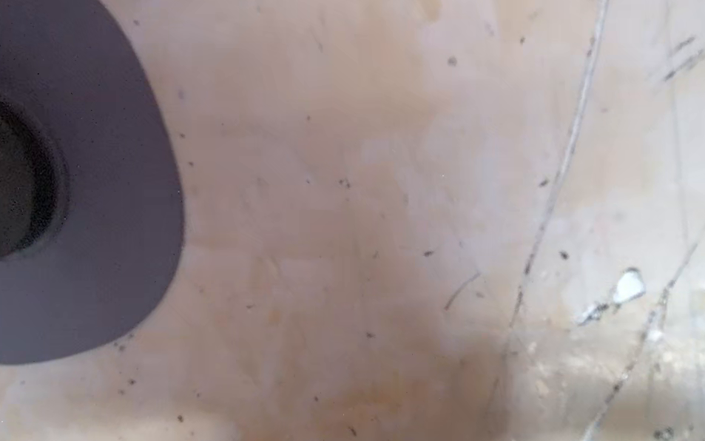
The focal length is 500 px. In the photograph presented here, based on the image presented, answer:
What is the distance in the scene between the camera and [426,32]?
3.93 inches

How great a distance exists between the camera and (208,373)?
0.387ft

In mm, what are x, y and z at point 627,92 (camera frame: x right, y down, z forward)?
(54, -23, 98)

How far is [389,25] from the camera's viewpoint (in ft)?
0.329

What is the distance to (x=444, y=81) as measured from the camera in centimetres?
10.1

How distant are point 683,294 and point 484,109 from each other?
0.057 metres

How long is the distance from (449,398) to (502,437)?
16mm

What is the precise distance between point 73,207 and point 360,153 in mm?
65

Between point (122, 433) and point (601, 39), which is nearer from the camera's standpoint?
point (601, 39)

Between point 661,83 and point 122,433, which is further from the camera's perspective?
point 122,433

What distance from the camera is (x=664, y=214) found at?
0.101 metres

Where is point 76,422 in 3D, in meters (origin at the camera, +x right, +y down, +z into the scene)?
(-0.069, 0.048, 0.124)

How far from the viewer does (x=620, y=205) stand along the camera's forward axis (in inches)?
4.00

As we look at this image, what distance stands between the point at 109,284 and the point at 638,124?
117 millimetres

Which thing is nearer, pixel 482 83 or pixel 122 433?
pixel 482 83

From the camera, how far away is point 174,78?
0.106m

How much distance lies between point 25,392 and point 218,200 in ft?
0.230

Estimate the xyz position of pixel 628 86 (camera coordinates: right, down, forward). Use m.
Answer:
(0.054, -0.024, 0.098)

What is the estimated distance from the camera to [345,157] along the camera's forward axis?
0.106m

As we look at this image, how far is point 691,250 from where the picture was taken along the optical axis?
102 millimetres

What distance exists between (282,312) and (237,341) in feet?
0.043
